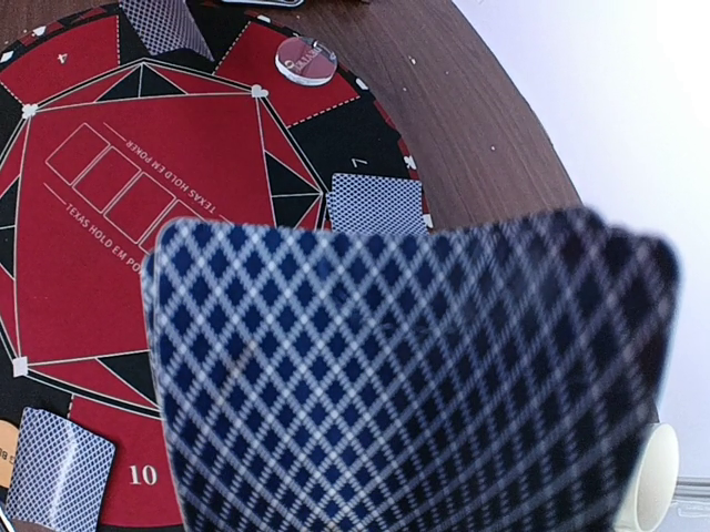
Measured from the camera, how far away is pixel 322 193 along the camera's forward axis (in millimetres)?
300

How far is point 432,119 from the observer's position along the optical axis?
37.8cm

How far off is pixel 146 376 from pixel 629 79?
1.892 feet

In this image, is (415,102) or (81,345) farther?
(415,102)

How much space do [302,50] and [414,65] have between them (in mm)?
141

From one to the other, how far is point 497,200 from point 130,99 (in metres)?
0.369

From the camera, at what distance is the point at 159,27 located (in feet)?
0.907

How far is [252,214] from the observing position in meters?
0.272

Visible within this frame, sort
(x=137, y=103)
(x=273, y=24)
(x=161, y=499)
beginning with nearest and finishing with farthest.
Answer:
(x=161, y=499)
(x=137, y=103)
(x=273, y=24)

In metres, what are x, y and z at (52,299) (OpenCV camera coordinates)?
(-0.209, 0.025, 0.196)

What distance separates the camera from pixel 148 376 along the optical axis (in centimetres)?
21.2

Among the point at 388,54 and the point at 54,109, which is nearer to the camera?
the point at 54,109

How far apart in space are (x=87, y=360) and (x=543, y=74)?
0.598 meters

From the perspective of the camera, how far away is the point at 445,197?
35.4 cm

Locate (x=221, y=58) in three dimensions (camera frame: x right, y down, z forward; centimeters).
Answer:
(-12.7, -18.8, 29.5)

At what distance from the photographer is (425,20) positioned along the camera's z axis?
0.435m

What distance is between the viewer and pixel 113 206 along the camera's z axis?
230mm

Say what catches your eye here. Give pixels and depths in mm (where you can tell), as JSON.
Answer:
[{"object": "mat", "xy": [316, 144], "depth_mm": 309}, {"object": "card deck", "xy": [411, 377]}]
